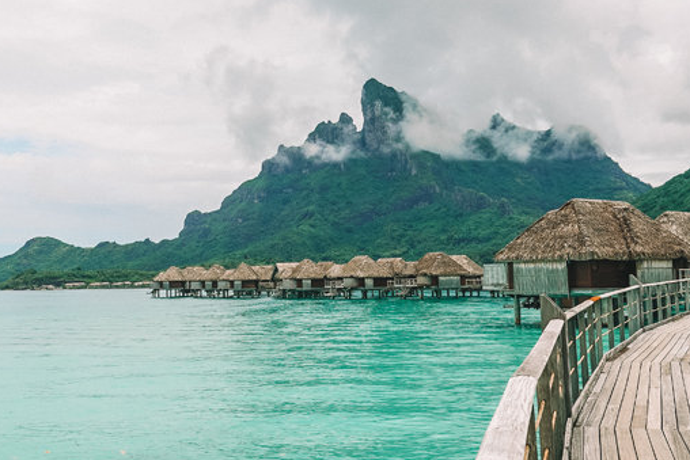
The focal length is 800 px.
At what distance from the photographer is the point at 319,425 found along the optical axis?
1774 centimetres

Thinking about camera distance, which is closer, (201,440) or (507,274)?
(201,440)

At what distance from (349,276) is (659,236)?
4232 cm

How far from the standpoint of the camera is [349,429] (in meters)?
17.1

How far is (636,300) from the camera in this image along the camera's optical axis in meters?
16.4

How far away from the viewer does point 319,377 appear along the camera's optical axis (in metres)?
25.5

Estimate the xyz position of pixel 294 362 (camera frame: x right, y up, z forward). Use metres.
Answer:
(-1.96, -5.06, 30.14)

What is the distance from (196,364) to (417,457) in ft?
60.1

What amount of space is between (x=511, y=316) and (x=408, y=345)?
16.9m

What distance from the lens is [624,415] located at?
26.3 feet

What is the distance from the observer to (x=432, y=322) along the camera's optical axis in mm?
47776

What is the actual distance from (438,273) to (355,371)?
4494 cm

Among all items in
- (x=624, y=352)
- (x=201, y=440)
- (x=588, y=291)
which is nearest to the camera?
(x=624, y=352)

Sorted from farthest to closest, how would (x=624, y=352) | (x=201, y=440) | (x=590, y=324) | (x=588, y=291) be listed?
1. (x=588, y=291)
2. (x=201, y=440)
3. (x=624, y=352)
4. (x=590, y=324)

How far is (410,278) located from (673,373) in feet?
216

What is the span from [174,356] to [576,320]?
28.4 meters

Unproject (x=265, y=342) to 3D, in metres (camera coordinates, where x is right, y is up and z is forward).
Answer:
(-3.95, -5.59, 39.16)

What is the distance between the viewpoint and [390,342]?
36.2 m

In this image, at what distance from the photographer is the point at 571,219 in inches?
1531

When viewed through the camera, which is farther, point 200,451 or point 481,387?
point 481,387

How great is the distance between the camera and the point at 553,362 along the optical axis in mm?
5341

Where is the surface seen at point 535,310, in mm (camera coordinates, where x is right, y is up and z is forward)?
(10926, -4680, 47185)
